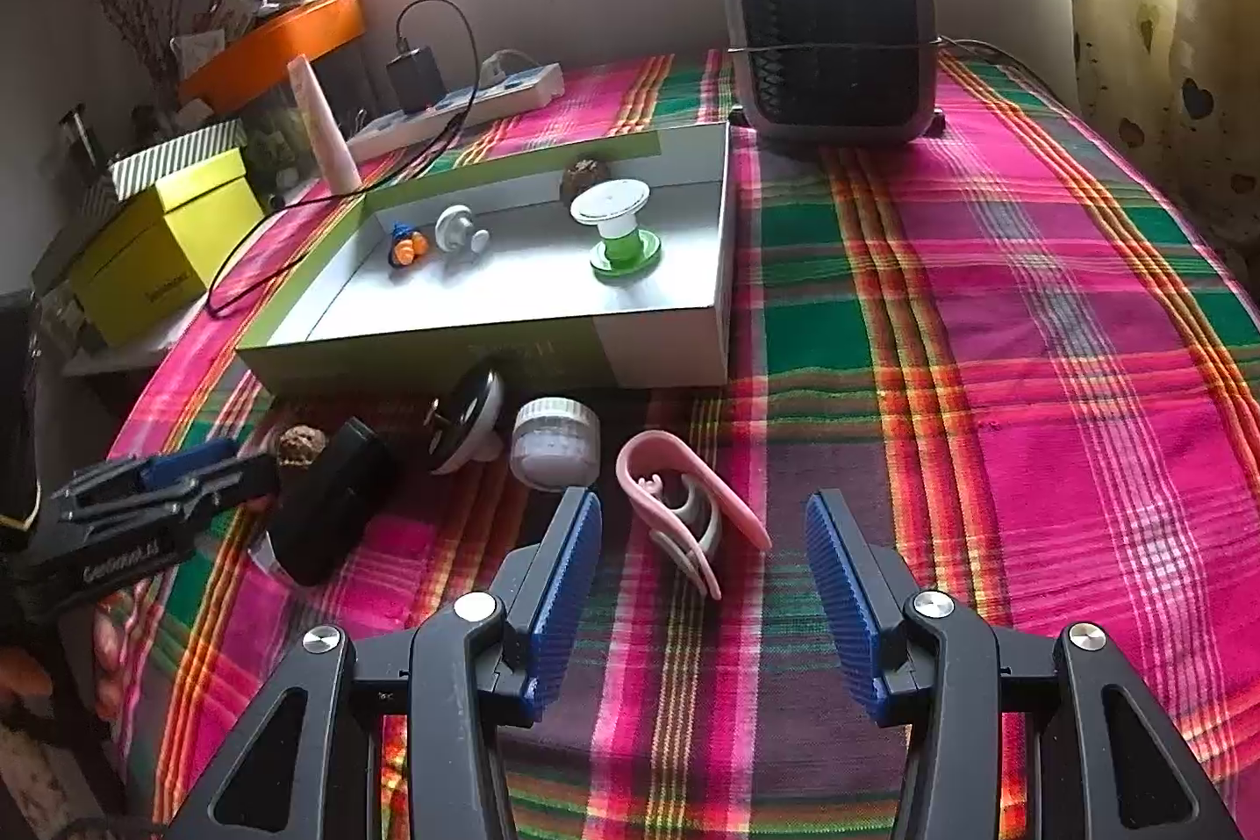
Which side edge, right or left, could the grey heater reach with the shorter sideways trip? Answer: Right
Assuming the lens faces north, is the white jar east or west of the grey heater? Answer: West
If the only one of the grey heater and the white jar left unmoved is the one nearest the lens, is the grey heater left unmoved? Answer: No
